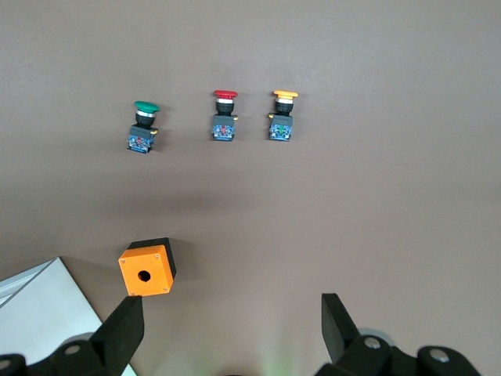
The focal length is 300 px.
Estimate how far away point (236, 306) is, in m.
0.603
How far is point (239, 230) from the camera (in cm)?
55.7
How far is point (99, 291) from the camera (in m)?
0.585
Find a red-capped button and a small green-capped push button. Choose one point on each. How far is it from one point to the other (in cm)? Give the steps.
Red-capped button: pixel (223, 94), depth ≈ 46.3 cm
Small green-capped push button: pixel (149, 107), depth ≈ 46.4 cm
Offset in the image plane ≈ 11.6 cm
Depth offset = 46.4 − 46.3 = 0.1 cm
Straight-line distance = √(offset in the image plane² + depth offset²) = √(11.6² + 0.1²) = 11.6 cm
